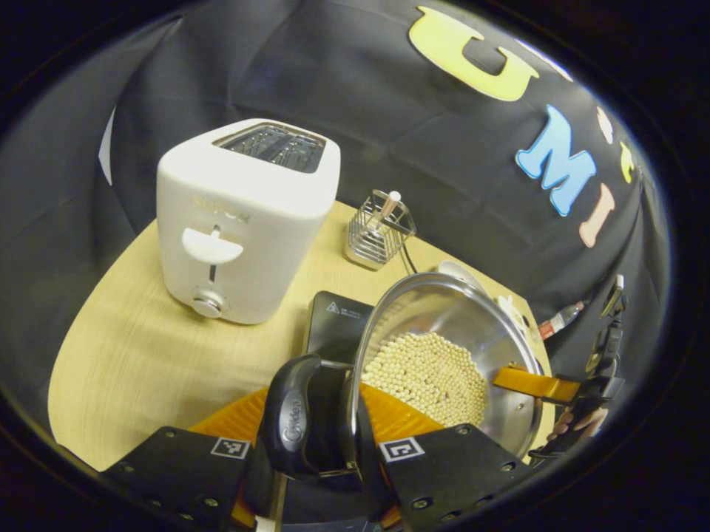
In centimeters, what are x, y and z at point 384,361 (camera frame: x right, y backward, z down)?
(2.9, -19.7, 9.7)

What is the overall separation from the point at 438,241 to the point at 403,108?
386 mm

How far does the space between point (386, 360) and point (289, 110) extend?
0.468m

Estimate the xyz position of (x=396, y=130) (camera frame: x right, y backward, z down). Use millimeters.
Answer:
(91, -378, -292)

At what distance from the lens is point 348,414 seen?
0.091 metres

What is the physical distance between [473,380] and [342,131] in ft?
1.631

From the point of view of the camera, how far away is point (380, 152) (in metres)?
0.416

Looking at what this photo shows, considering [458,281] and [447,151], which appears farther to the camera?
[447,151]

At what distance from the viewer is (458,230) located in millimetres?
572

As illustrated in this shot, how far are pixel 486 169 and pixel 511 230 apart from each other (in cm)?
23.6

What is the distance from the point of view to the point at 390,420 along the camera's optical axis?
0.282ft

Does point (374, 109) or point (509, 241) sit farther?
point (509, 241)

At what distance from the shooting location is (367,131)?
1.251 ft

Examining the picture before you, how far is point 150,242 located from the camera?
0.695 ft

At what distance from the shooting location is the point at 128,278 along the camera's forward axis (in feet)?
0.562

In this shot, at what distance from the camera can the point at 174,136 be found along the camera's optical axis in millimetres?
323

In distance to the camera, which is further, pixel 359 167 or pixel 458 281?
pixel 359 167

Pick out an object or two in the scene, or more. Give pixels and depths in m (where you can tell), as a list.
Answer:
- white toaster (245, 222)
- pot (437, 354): 0.237 m
- small wire basket (377, 236)
